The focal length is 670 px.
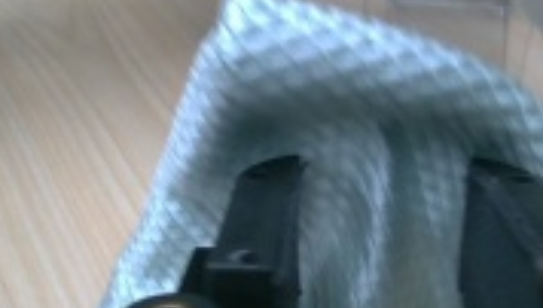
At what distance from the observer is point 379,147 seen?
0.316 ft

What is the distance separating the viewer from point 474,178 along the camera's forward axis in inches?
3.63

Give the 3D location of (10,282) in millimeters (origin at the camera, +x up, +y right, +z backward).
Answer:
(-37, -74, -193)

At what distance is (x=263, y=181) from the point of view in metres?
0.092

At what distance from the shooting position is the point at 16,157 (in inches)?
9.13

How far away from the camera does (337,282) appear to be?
0.103 m

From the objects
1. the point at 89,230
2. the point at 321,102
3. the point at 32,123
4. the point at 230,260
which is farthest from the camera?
the point at 32,123

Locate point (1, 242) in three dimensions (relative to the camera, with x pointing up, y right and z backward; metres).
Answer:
(-0.027, -0.081, -0.204)

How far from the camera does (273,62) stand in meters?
0.089

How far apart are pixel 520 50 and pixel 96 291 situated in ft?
0.564

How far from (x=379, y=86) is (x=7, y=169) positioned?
17.2 cm

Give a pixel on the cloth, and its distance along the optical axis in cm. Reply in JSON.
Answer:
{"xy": [404, 175], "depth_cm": 9.7}

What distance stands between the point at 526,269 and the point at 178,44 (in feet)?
0.711

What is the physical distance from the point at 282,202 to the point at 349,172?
0.016 meters

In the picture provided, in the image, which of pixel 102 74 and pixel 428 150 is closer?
pixel 428 150

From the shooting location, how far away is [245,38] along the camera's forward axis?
8.8 cm

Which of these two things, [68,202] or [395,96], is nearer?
[395,96]

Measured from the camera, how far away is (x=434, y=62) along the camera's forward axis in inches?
3.47
